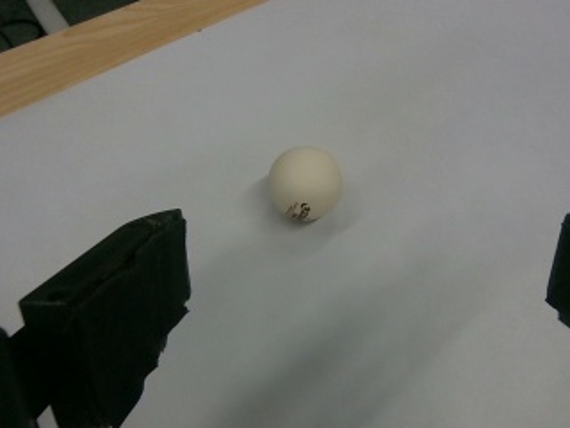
For the ball, the width is 4 centimeters.
In terms of distance to the camera, between the wooden strip and the ball the larger belongs to the wooden strip.
Measured in 3D, the distance from the wooden strip seen at (63, 54) to the ball seen at (305, 184) is 26 centimeters.
